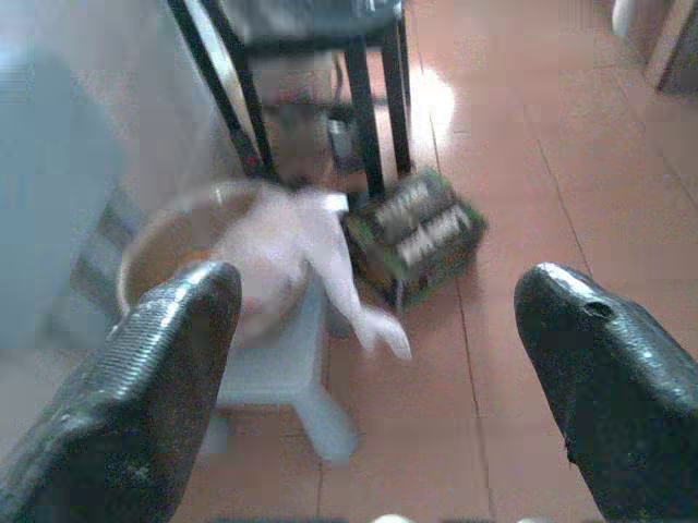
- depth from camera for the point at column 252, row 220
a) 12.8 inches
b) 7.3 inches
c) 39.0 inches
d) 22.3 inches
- d
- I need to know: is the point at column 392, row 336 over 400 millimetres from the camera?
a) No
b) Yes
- b
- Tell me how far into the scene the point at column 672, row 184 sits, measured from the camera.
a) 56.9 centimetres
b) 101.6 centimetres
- b
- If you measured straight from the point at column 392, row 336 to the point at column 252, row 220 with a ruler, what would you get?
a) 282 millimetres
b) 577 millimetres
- a
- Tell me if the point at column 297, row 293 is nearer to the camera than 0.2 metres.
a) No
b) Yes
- a
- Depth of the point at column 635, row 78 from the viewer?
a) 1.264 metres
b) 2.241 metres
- a
